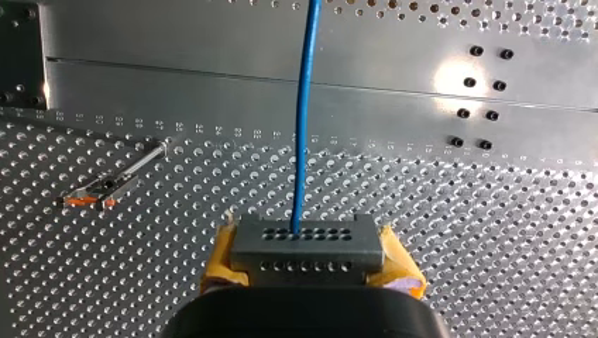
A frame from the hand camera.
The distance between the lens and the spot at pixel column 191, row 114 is four hundred thirty-two millimetres.
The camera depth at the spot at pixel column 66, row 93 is four hundred twenty-four millimetres.
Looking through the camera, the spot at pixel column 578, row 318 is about five hundred nine millimetres away.
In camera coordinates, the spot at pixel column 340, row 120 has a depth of four hundred thirty-four millimetres.
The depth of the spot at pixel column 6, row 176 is four hundred fifty millimetres.
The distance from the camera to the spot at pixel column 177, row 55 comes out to four hundred fourteen millimetres.
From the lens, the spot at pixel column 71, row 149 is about four hundred forty-four millimetres away.
